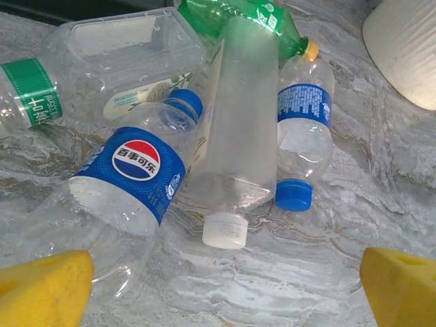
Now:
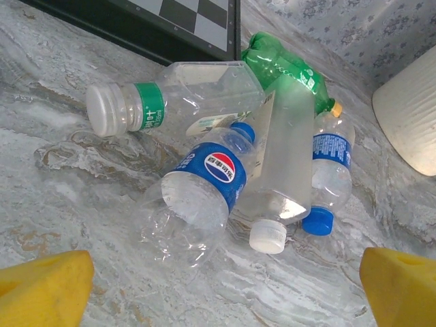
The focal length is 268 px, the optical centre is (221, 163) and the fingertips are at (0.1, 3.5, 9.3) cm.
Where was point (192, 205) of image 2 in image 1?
[96, 220]
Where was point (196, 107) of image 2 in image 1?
[102, 83]
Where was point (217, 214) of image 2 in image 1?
[137, 224]
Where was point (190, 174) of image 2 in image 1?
[90, 178]
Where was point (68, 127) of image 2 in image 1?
out of view
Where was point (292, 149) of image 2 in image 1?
[247, 114]
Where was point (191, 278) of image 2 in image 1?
[135, 295]
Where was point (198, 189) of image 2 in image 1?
[100, 198]
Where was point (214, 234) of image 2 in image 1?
[137, 249]
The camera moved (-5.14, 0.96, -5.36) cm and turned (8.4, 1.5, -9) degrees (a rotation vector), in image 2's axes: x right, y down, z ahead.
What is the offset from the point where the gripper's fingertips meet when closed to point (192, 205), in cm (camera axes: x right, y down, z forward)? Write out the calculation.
Match in image 1: (96, 220)
Lens distortion: small
Without the rotation = (96, 220) rotated by (-8.4, -1.5, 9) degrees = (71, 241)
Disparity in x = 71 − 192 = -121 px
Pixels from centre = 71 − 221 = -150 px
Depth = (focal length × move right − pixels from centre × move ahead) ÷ disparity = (268 × (-5.14) − (-150) × (-5.36)) ÷ (-121) = (-1377.52 − 804) ÷ (-121) = -2181.52 ÷ (-121) = 18.0 cm
Right of the camera = (x − centre x) × depth ÷ focal length = (192 − 221) × 18.0 ÷ 268 = -1.9 cm
Down from the camera = (y − centre y) × depth ÷ focal length = (205 − 163) × 18.0 ÷ 268 = 2.8 cm
Offset = (right, down, depth) − fingertips = (-1.9, 2.8, 18.0) − (0.1, 3.5, 9.3) = (-2.0, -0.7, 8.7) cm
Is that point where the fingertips would close? no
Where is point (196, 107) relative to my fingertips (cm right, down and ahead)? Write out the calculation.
Match in image 1: (102, 83)
Lens distortion: small
Without the rotation = (102, 83) rotated by (-8.4, -1.5, 9) degrees = (109, 106)
Disparity in x = 109 − 196 = -87 px
Pixels from centre = 109 − 221 = -112 px
Depth = (focal length × move right − pixels from centre × move ahead) ÷ disparity = (268 × (-5.14) − (-112) × (-5.36)) ÷ (-87) = (-1377.52 − 600.32) ÷ (-87) = -1977.84 ÷ (-87) = 22.7 cm
Right of the camera = (x − centre x) × depth ÷ focal length = (196 − 221) × 22.7 ÷ 268 = -2.1 cm
Down from the camera = (y − centre y) × depth ÷ focal length = (107 − 163) × 22.7 ÷ 268 = -4.7 cm
Offset = (right, down, depth) − fingertips = (-2.1, -4.7, 22.7) − (0.1, 3.5, 9.3) = (-2.2, -8.2, 13.4) cm
Is that point where the fingertips would close? no
